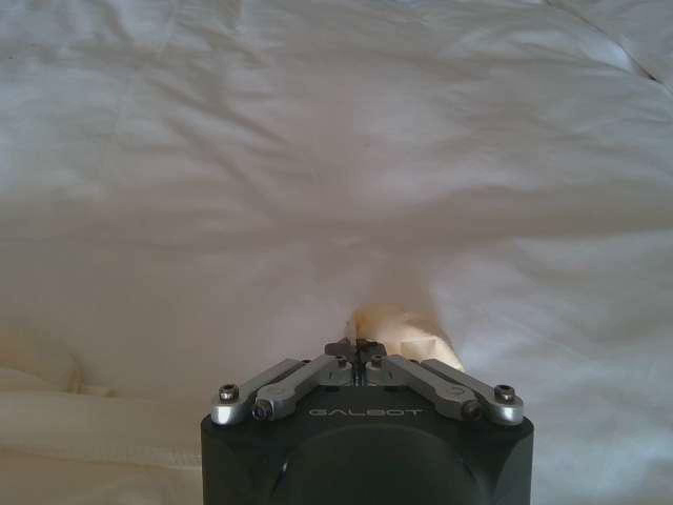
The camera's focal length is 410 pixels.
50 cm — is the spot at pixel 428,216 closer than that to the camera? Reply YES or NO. YES.
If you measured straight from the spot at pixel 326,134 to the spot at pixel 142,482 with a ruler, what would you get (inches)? About 12.8 in apart.
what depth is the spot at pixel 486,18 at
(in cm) Looks like 61.9 cm.
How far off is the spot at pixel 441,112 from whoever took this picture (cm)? It's about 42.6 cm away.
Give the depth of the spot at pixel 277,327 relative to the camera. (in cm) About 25.0 cm.
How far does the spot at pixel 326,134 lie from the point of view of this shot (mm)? 400 mm.
